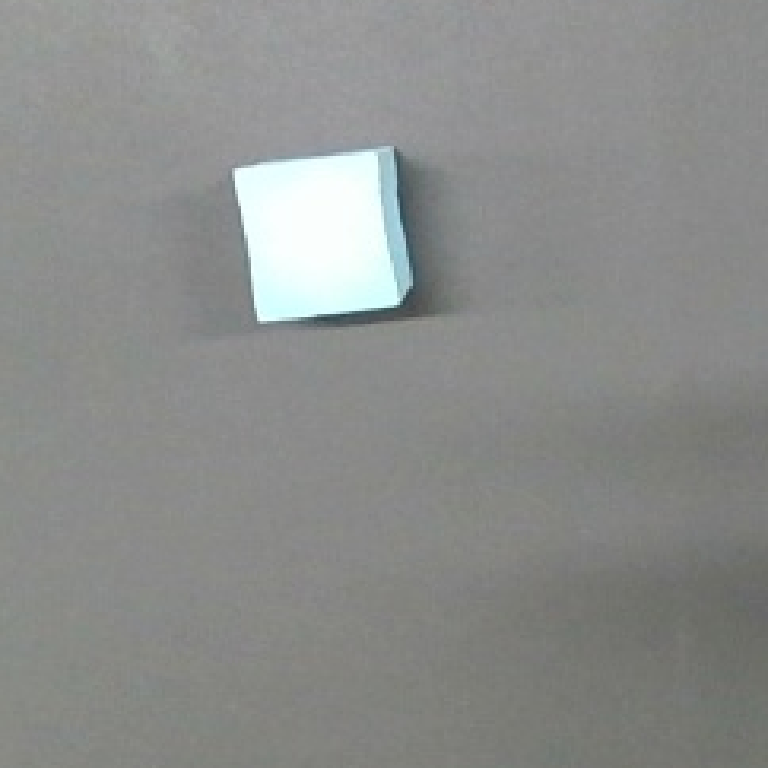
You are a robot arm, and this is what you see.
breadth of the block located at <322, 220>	0.061 m
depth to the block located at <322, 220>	0.487 m
